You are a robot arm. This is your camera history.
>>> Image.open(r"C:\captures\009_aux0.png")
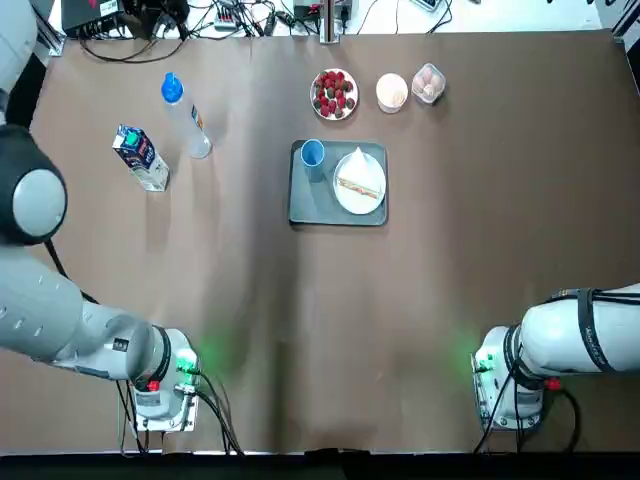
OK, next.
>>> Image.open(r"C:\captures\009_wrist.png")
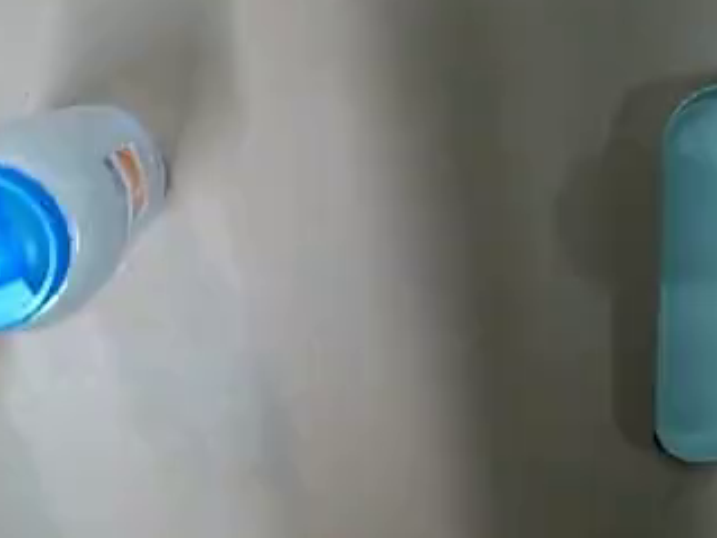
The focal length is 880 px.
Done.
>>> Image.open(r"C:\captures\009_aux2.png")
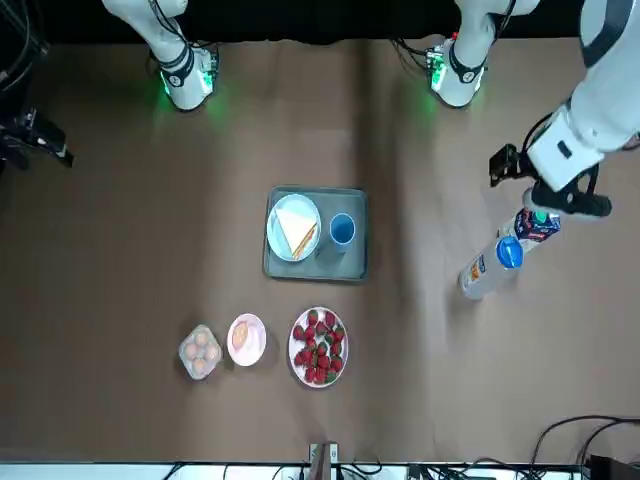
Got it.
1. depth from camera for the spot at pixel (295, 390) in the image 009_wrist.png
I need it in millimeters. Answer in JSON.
{"estimate_mm": 588}
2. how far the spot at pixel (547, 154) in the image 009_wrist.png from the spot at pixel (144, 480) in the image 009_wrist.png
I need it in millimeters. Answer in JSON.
{"estimate_mm": 346}
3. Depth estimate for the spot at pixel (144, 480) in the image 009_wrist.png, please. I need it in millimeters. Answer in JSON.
{"estimate_mm": 591}
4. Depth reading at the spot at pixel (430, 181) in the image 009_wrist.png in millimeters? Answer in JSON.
{"estimate_mm": 568}
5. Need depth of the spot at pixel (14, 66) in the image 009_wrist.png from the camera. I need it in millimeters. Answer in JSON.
{"estimate_mm": 522}
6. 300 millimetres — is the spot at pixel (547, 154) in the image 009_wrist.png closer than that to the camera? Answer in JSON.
{"estimate": false}
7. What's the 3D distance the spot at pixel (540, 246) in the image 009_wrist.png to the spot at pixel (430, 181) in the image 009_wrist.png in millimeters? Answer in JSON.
{"estimate_mm": 85}
